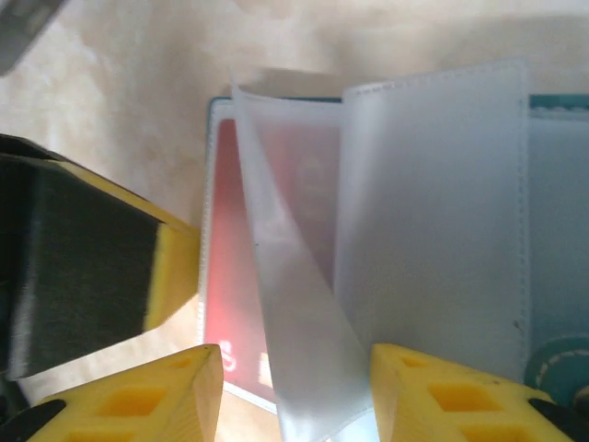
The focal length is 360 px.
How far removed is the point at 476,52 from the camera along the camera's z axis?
0.085m

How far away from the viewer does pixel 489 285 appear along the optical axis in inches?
3.22

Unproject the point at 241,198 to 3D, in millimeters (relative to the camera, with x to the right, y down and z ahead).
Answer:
(-17, -9, 117)

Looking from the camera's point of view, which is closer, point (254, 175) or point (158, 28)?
point (254, 175)

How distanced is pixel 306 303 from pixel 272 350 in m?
0.018

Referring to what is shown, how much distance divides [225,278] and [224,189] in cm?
3.0

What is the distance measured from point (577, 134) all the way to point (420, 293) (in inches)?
1.87

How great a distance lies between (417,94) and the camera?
0.294 feet

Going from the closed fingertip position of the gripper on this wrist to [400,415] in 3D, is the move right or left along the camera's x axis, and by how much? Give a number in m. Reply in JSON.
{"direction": "right", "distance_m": 0.020}

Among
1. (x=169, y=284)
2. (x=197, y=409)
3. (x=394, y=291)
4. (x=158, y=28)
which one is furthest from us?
(x=158, y=28)

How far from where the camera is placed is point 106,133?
19.9 cm

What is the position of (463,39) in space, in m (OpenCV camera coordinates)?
(0.041, -0.045, 0.087)

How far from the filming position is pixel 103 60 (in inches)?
7.68

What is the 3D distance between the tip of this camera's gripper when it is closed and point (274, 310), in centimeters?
1.9

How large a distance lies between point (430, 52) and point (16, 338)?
0.434 feet

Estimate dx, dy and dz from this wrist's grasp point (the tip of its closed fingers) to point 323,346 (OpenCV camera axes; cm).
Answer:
(0.8, 0.0, 1.0)

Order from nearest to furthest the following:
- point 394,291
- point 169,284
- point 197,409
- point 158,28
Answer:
point 197,409 < point 394,291 < point 169,284 < point 158,28

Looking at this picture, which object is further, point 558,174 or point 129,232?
point 129,232

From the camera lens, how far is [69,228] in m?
0.096

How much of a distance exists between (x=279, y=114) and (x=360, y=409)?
88 mm

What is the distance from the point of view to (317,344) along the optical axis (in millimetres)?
104

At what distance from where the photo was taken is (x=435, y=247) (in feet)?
0.288

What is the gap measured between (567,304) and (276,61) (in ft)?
0.351

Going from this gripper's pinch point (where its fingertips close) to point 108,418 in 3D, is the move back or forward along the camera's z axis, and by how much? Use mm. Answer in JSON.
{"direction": "back", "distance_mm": 35}

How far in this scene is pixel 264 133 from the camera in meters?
0.113

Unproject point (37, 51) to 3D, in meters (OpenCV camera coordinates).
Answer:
(-0.181, -0.122, 0.251)
